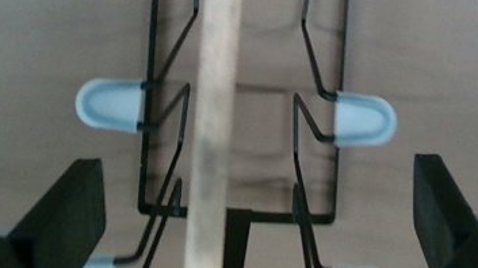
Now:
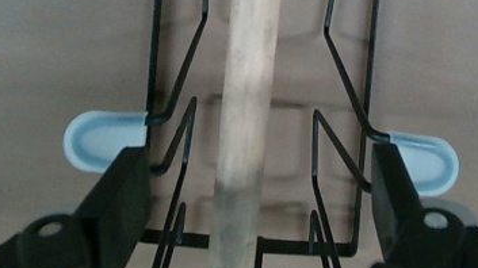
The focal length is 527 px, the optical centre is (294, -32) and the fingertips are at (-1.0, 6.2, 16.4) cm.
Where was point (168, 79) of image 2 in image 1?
[163, 69]
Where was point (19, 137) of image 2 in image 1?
[33, 123]
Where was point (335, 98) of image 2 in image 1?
[311, 84]
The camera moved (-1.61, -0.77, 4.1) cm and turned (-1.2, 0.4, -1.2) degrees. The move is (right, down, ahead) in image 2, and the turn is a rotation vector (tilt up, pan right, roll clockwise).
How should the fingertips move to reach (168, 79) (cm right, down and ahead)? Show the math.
Same point in image 1: (163, 69)
Lens distortion: small
Without the rotation = (163, 69) rotated by (1.2, -0.4, 1.2) degrees = (158, 55)
Parallax in y = 55 - 79 = -24 px
Pixels from centre = 55 - (-32) = 87 px
Depth = (focal length * move down - pixels from centre * move ahead) / parallax = (527 * (-0.77) - 87 * 4.1) / (-24) = (-405.79 - 356.7) / (-24) = -762.49 / (-24) = 31.8 cm
Right of the camera = (x - centre x) * depth / focal length = (168 - 294) * 31.8 / 527 = -7.6 cm
Down from the camera = (y - centre y) * depth / focal length = (79 - (-32)) * 31.8 / 527 = 6.7 cm
Offset = (right, down, depth) - fingertips = (-7.6, 6.7, 31.8) - (-1.0, 6.2, 16.4) = (-6.6, 0.5, 15.4) cm
Between the fingers? no
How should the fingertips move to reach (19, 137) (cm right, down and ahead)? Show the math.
Same point in image 1: (33, 123)
Lens distortion: small
Without the rotation = (33, 123) rotated by (1.2, -0.4, 1.2) degrees = (27, 106)
Parallax in y = 106 - 137 = -31 px
Pixels from centre = 106 - (-32) = 138 px
Depth = (focal length * move down - pixels from centre * move ahead) / parallax = (527 * (-0.77) - 138 * 4.1) / (-31) = (-405.79 - 565.8) / (-31) = -971.59 / (-31) = 31.3 cm
Right of the camera ≈ -16.4 cm
Down from the camera ≈ 10.2 cm
Offset = (right, down, depth) - fingertips = (-16.4, 10.2, 31.3) - (-1.0, 6.2, 16.4) = (-15.4, 4.0, 14.9) cm
Between the fingers? no
